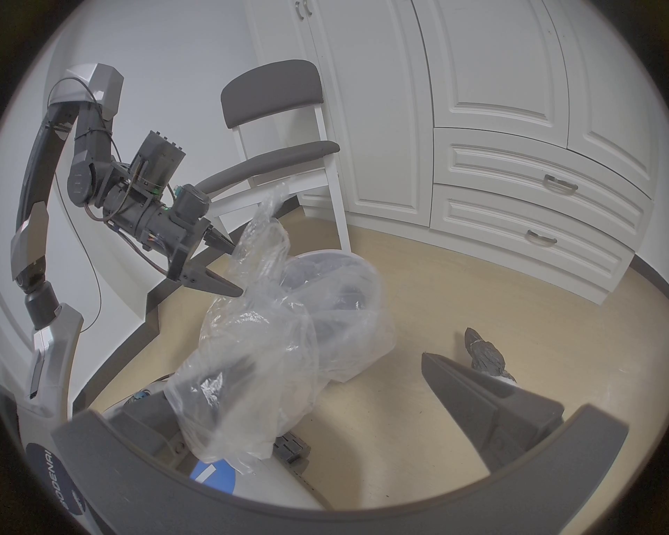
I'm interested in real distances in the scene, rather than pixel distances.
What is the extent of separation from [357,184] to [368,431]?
844 mm

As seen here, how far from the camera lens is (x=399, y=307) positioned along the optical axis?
20.29 inches

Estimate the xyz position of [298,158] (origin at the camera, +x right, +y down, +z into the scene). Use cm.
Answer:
(-7.5, -22.5, 33.4)

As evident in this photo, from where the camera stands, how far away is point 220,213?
16.03 inches

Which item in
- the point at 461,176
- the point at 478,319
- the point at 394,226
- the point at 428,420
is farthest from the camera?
the point at 394,226

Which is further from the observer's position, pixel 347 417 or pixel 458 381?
pixel 347 417

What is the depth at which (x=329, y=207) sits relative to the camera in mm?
959

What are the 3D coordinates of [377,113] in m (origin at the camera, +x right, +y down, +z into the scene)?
(0.148, -0.531, 0.497)

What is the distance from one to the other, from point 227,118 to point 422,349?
1006 millimetres

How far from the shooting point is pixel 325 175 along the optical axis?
0.385 m

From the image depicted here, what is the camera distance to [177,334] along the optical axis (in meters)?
0.587

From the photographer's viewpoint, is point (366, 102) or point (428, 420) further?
point (366, 102)

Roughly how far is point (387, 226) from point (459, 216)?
32.4 cm

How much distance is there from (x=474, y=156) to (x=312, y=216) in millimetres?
919

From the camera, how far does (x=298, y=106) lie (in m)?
0.521

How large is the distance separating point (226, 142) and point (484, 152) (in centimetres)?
118.4

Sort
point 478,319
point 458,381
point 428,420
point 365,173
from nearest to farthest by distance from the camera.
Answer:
point 458,381, point 428,420, point 478,319, point 365,173

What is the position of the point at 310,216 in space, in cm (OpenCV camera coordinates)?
(-15.9, -33.6, 115.2)

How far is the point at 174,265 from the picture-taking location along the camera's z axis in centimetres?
16.5

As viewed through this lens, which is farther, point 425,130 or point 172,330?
point 172,330

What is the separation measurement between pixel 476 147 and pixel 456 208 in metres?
0.213

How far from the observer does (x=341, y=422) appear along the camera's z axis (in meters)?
0.314

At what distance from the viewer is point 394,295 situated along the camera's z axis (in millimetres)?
554
